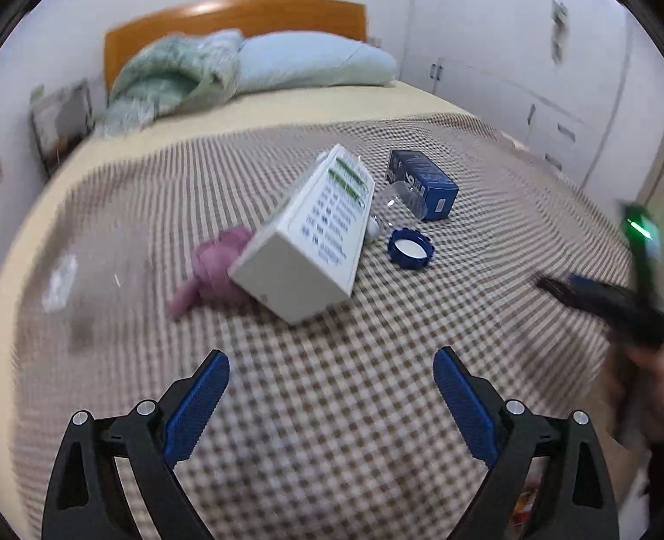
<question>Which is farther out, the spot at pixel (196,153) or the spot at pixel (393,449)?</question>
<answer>the spot at pixel (196,153)</answer>
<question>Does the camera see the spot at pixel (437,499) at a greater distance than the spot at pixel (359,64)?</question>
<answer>no</answer>
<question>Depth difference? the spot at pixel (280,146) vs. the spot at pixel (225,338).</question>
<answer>28.3 centimeters</answer>
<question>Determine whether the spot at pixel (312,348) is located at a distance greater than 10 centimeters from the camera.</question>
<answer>yes</answer>
